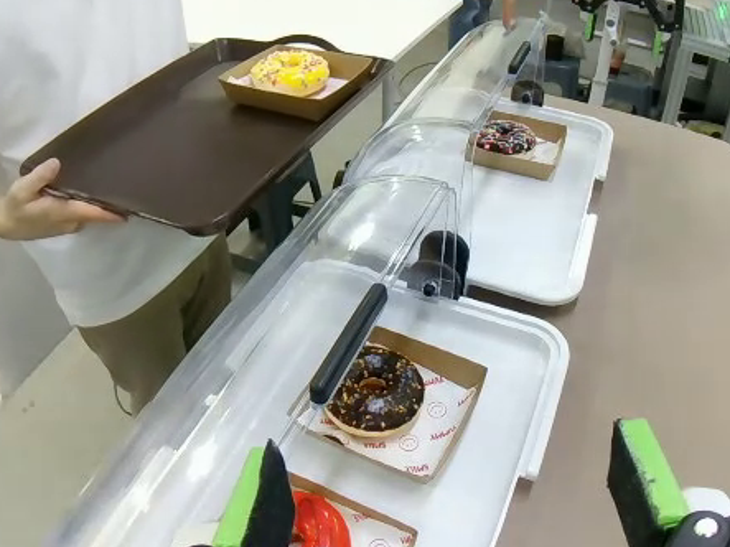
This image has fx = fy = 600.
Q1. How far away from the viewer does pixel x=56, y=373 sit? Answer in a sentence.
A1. It's roughly 154 cm from the lens.

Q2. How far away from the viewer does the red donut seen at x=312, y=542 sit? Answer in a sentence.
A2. It's roughly 42 cm from the lens.

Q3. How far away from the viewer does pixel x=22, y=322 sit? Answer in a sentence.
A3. It's roughly 170 cm from the lens.

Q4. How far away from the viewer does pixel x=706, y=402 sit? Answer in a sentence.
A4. It's roughly 54 cm from the lens.

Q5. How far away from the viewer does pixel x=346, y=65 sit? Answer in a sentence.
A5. It's roughly 65 cm from the lens.

